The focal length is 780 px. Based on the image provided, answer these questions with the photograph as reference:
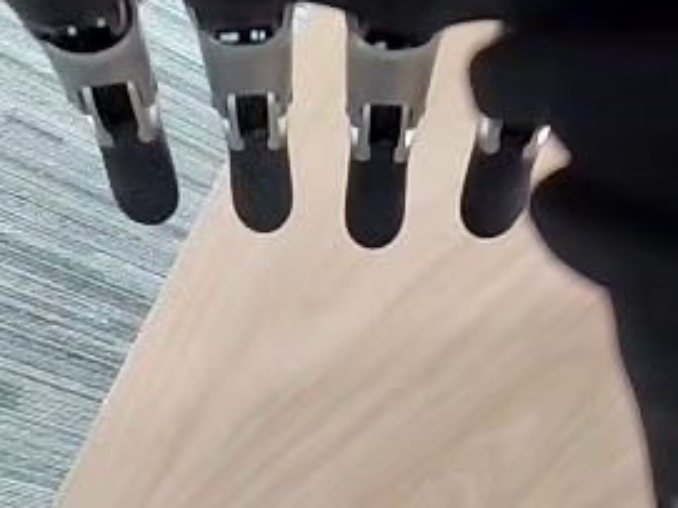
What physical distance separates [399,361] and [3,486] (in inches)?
12.93

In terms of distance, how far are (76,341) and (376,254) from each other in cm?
40.6

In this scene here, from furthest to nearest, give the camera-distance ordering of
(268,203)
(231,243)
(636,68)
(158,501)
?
(158,501), (231,243), (268,203), (636,68)

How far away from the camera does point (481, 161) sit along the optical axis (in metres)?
0.163

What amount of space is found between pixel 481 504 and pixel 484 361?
0.097m

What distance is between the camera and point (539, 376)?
1.121 ft

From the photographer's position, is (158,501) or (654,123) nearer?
(654,123)

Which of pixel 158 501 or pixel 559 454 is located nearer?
pixel 559 454

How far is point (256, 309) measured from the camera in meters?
0.360

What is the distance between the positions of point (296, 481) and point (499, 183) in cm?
29.2

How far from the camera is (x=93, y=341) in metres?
0.660

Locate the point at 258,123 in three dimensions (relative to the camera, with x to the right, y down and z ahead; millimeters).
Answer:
(-17, -26, 164)

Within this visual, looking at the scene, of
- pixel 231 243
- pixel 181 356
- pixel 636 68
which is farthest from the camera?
pixel 181 356

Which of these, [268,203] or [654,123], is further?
[268,203]

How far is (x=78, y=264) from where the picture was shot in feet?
2.356

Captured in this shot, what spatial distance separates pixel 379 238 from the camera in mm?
185

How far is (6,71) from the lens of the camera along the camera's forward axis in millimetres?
869

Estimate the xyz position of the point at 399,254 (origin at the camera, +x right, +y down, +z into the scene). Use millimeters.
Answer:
(24, 1, 327)

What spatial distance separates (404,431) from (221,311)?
0.107m

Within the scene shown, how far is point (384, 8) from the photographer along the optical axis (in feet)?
0.301

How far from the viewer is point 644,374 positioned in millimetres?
66

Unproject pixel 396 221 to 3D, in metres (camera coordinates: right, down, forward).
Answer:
(0.013, -0.007, 0.181)

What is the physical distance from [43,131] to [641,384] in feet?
2.771
